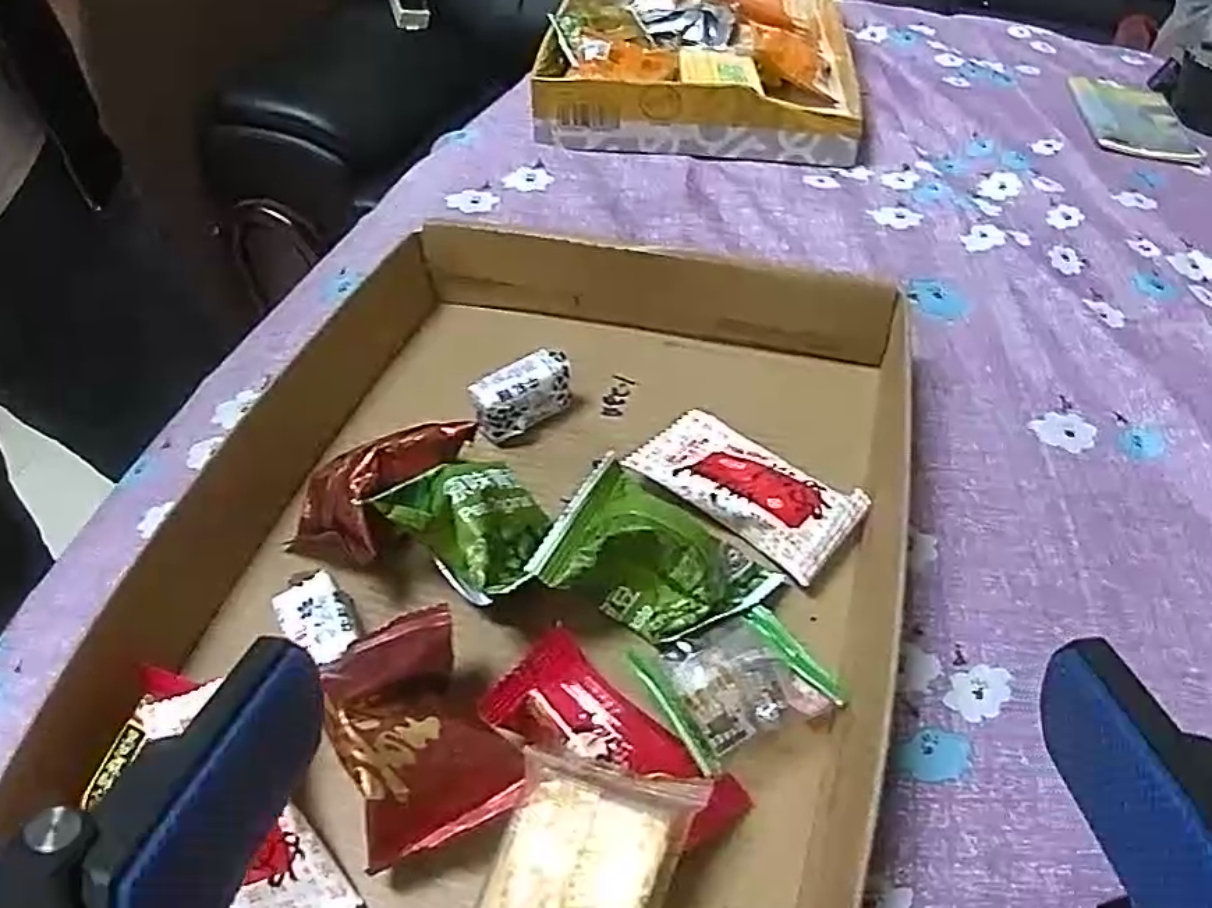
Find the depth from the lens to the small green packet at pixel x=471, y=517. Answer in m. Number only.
0.222
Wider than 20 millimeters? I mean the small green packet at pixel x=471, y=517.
Yes.
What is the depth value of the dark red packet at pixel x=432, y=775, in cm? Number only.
17.9
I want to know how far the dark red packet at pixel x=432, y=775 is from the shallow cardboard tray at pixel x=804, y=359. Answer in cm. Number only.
21.2
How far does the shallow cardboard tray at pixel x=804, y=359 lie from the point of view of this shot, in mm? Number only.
333
